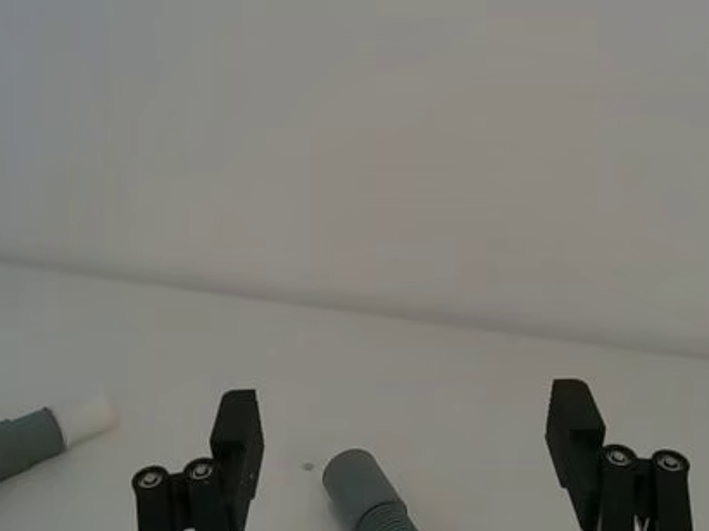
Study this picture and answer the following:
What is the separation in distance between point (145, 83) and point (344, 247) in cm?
16.4

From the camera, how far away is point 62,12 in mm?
436

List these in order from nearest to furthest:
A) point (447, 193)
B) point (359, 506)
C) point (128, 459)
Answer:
point (359, 506) < point (128, 459) < point (447, 193)

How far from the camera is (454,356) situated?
43.1 cm

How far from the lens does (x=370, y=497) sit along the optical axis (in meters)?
0.269

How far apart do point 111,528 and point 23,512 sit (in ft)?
0.141

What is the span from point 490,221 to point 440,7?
5.10 inches

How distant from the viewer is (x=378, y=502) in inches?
10.45

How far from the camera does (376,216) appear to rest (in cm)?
44.8

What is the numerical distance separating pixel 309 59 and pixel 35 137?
0.686 ft

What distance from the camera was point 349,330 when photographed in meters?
0.454

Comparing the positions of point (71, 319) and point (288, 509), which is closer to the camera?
point (288, 509)

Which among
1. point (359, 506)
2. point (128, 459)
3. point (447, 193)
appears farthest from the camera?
point (447, 193)

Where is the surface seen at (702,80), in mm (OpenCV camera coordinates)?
(187, -99, 364)

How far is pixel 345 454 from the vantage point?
0.978 feet

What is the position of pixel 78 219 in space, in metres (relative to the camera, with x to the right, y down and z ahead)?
(-0.202, -0.033, 0.507)

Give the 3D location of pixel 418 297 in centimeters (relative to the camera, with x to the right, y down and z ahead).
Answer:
(4.4, 2.2, 46.7)

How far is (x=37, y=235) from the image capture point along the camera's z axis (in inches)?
20.54

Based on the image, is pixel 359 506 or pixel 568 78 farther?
pixel 568 78

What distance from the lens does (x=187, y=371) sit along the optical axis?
0.411 m

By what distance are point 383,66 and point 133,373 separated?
234mm

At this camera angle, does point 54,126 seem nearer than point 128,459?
No

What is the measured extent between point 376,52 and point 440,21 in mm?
40
